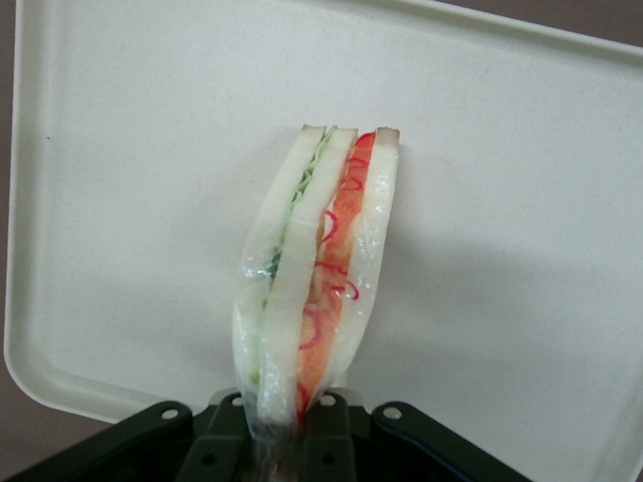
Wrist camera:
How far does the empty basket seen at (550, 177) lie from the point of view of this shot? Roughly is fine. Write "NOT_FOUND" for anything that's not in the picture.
NOT_FOUND

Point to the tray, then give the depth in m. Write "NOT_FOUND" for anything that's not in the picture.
(522, 200), 0.20 m

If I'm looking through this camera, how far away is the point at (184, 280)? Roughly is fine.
~0.23 m

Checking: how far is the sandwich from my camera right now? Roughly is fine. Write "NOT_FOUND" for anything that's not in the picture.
~0.13 m

